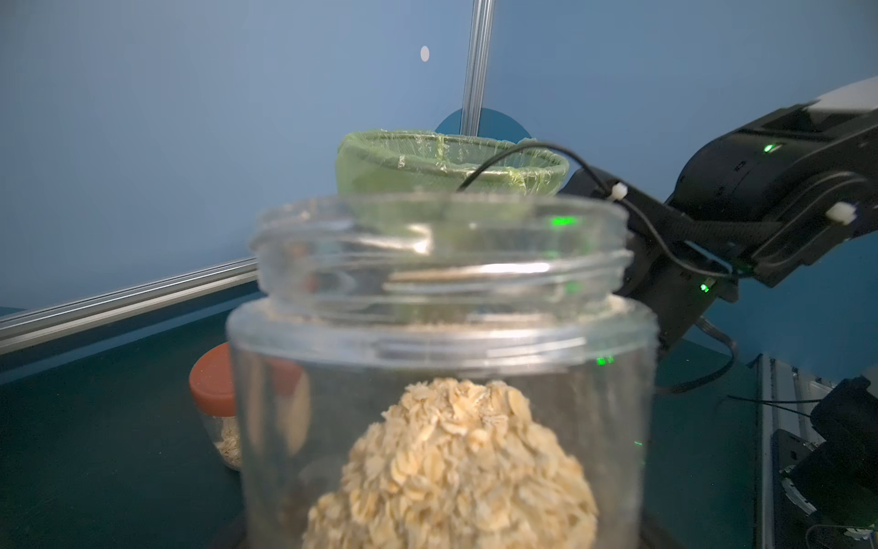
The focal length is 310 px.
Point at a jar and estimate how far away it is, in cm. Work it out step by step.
Position in the image: (211, 387)
Edge pixels: (207, 352), (220, 455)
Apparent size = sqrt((220 - 207)**2 + (455 - 352)**2) = 104 px
Real size ~ 9.0 cm
Depth = focal length * real size / apparent size = 310 * 9.0 / 104 = 26.8 cm
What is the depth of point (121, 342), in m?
0.424
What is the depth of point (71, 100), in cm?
32.6
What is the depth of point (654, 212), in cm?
18.0
